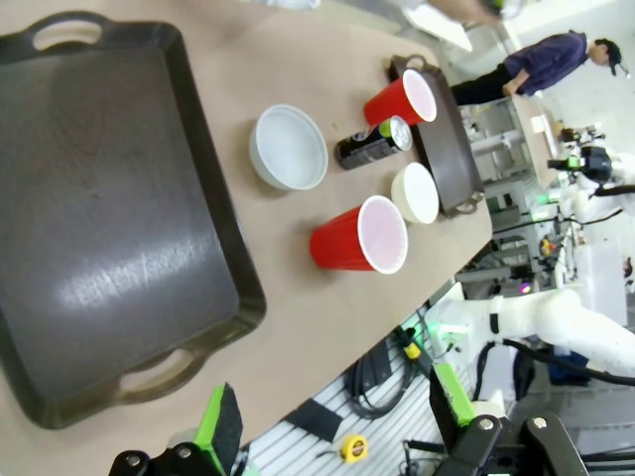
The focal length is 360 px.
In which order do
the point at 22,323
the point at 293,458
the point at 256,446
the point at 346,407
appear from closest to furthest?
the point at 22,323
the point at 256,446
the point at 293,458
the point at 346,407

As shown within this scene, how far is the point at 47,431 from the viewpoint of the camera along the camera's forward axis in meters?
0.236

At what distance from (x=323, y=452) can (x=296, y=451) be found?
0.243ft

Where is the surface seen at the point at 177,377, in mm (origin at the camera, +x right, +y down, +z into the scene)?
(-135, 129, 315)

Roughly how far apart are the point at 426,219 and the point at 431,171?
0.159 m

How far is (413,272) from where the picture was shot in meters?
0.661

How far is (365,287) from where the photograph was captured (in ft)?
1.848

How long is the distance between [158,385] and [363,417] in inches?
21.17

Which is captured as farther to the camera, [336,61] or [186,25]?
[336,61]

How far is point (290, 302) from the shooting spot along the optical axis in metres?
0.459

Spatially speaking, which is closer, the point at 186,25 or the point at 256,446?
the point at 186,25

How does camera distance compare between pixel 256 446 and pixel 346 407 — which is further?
pixel 346 407

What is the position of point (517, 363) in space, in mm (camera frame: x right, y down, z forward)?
(1339, 801, 2060)

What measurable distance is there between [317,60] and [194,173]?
328 millimetres

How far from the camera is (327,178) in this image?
21.32 inches

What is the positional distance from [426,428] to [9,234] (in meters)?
1.018

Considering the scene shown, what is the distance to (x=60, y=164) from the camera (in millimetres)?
285

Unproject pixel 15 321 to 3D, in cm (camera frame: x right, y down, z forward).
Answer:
(-27.3, 7.1, 23.8)

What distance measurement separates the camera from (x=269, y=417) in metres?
0.407

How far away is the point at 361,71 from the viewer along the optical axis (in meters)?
0.654

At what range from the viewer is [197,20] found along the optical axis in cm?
41.6

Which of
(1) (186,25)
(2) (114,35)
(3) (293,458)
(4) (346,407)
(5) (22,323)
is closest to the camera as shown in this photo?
(5) (22,323)

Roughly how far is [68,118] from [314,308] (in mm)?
384
